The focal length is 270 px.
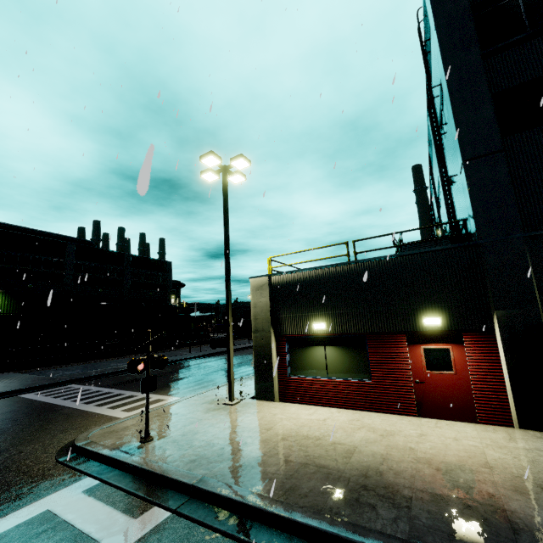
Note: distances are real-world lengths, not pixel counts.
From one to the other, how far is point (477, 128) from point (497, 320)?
18.5ft

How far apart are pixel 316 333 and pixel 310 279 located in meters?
2.05

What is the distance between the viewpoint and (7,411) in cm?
1213

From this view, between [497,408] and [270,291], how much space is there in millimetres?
7755

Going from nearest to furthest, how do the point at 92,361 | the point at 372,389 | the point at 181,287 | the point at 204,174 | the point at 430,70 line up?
the point at 372,389, the point at 204,174, the point at 430,70, the point at 92,361, the point at 181,287

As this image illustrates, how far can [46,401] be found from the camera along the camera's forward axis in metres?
13.6

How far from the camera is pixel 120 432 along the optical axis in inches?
323

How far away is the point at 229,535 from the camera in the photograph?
13.9 feet

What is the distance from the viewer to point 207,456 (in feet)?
20.9

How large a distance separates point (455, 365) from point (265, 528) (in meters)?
6.69

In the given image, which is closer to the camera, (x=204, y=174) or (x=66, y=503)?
(x=66, y=503)

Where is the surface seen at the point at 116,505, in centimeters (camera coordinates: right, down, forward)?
(-297, 449, 521)

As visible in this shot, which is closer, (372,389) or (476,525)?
(476,525)

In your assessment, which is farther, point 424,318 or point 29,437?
point 29,437

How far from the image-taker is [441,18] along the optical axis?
9.02 m

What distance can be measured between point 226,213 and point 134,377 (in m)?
14.5

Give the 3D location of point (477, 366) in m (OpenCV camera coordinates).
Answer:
(5.75, 2.64, 7.58)

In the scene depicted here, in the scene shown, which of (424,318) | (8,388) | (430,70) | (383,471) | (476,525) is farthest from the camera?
(8,388)

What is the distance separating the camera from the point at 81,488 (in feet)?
19.2

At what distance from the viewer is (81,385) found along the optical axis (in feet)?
56.2

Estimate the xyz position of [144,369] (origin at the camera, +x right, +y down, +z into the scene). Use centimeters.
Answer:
(-348, 269, 745)

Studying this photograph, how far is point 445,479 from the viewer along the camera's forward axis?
4965mm

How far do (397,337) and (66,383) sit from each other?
2022 centimetres
